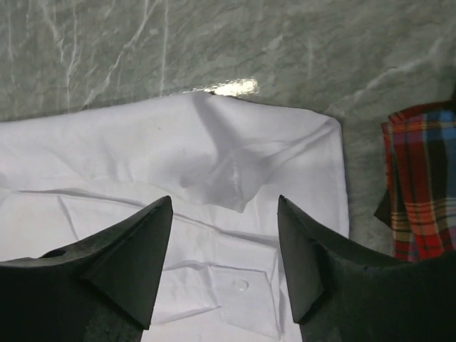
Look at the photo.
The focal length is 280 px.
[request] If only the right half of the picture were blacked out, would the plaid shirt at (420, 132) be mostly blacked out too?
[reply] Yes
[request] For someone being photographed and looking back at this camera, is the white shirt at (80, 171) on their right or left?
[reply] Right
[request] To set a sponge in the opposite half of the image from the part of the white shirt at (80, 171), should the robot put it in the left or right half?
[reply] Right
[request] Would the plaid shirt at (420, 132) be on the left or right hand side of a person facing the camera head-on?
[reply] Left
